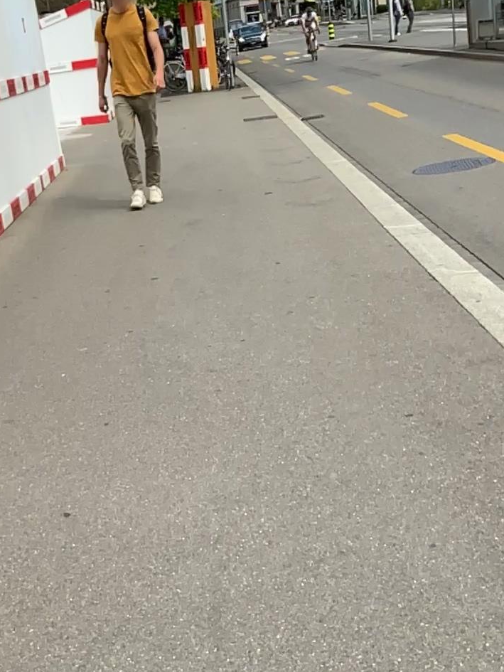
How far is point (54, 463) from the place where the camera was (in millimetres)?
3910

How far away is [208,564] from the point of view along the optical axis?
10.0ft

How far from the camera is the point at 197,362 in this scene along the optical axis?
4918 millimetres

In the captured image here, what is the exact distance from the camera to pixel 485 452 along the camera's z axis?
145 inches

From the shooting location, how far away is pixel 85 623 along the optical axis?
279cm

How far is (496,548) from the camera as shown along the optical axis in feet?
9.86

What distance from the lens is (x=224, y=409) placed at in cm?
430
